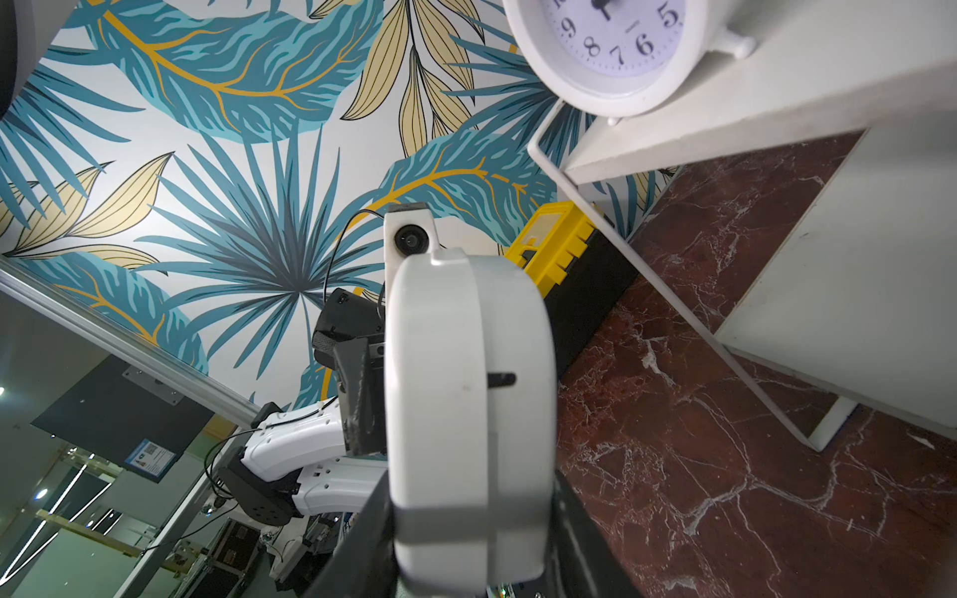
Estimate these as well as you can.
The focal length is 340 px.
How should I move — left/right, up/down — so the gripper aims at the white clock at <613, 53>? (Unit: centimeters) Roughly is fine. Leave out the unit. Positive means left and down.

-6, -11

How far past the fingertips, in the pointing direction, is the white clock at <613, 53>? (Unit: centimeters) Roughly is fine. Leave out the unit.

11

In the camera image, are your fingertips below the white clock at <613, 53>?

yes

